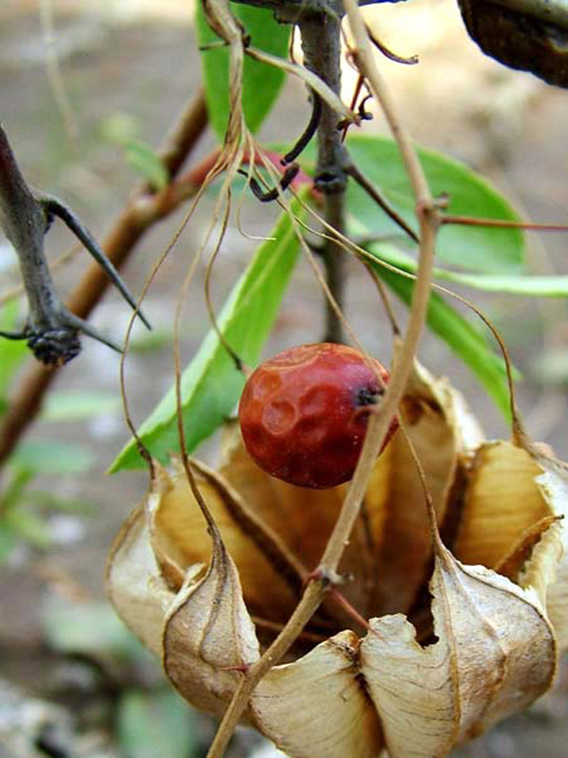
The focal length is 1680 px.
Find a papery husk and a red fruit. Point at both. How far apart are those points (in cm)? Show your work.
Papery husk: pixel (382, 505), depth ≈ 17.3 cm
Red fruit: pixel (310, 413), depth ≈ 12.9 cm
Gap across the image ≈ 1.3 cm
Depth gap = 17.3 − 12.9 = 4.4 cm
Distance = √(gap across the image² + depth gap²) = √(1.3² + 4.4²) = 4.6 cm
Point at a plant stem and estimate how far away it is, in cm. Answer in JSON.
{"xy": [329, 154], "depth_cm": 14.4}
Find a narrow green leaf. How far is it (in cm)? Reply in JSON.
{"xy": [215, 360], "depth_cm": 15.3}
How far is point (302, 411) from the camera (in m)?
0.129
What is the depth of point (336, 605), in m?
0.167
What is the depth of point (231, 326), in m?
0.158
